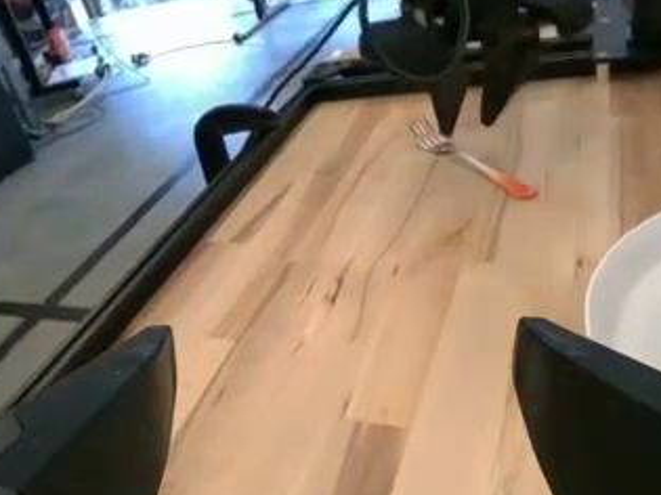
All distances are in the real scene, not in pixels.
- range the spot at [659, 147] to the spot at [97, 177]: 2906 mm
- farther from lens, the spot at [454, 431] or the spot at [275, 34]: the spot at [275, 34]
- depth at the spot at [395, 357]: 406 mm
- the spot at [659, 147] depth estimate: 543 mm
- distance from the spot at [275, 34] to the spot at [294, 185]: 4125 mm
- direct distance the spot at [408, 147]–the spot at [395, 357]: 290 mm
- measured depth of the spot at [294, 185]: 629 mm
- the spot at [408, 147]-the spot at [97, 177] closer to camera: the spot at [408, 147]
